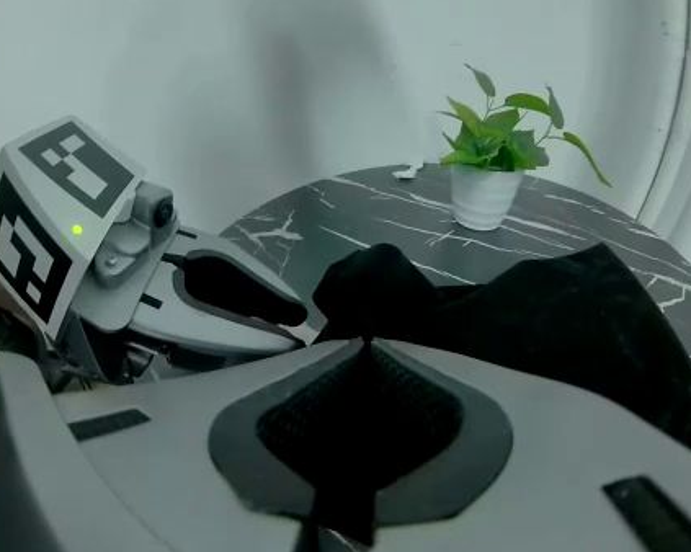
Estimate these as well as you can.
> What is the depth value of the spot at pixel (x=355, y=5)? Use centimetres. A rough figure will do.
30cm
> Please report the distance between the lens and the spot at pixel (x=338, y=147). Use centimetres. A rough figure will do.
50cm
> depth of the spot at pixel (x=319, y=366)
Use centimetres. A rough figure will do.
9cm
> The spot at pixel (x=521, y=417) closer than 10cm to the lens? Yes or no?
yes
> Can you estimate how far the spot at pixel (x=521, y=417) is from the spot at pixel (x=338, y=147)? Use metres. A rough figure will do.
0.56m
